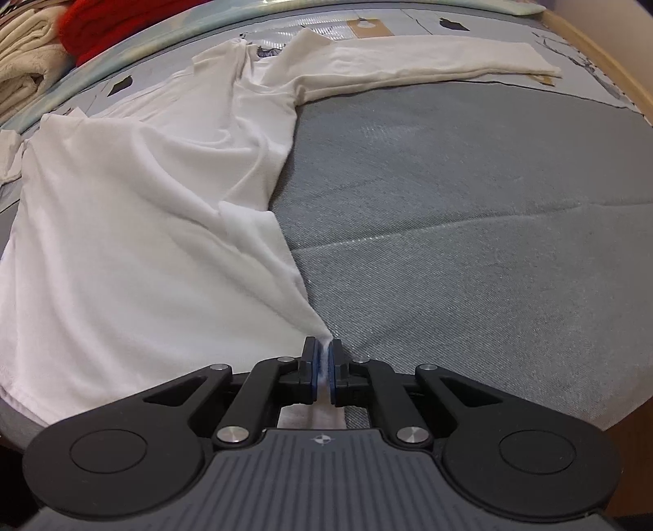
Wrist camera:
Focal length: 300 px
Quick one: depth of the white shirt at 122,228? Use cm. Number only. 21.0
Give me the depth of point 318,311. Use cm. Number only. 18.2
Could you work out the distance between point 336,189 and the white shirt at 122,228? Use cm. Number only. 17.6
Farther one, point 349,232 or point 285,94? point 285,94
